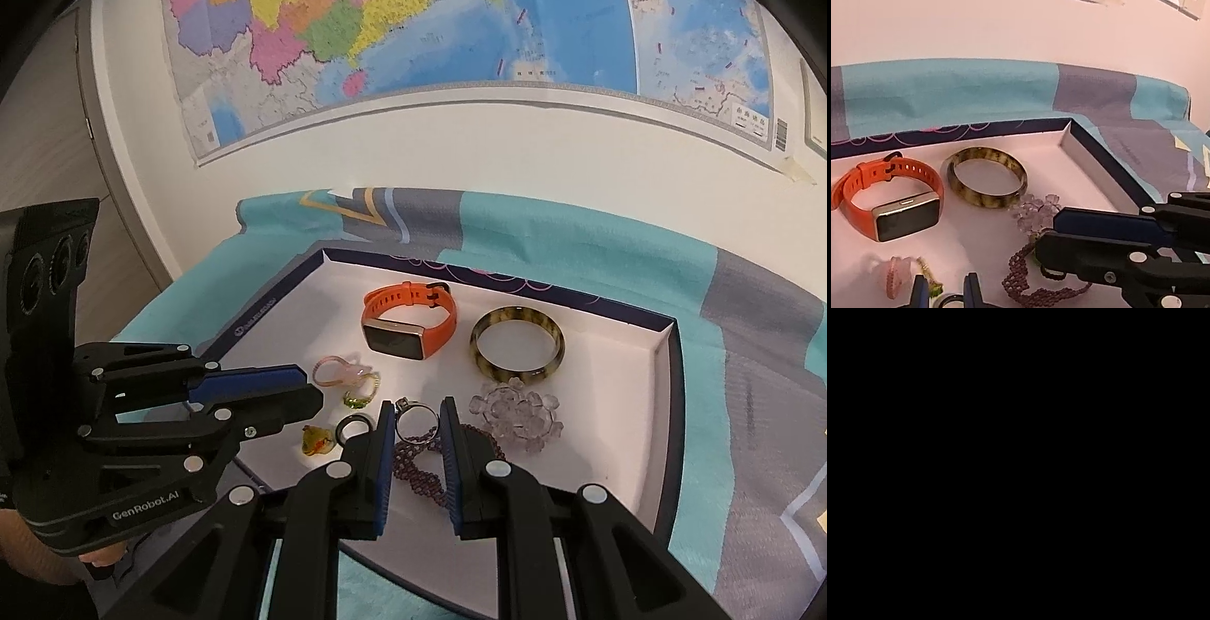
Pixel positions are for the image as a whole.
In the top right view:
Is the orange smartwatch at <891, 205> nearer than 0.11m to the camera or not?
Nope
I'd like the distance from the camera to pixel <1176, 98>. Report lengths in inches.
22.2in
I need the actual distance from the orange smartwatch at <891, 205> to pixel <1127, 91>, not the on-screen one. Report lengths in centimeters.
42.3cm
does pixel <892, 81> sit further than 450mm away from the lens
Nope
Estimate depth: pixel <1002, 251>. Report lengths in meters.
0.190m
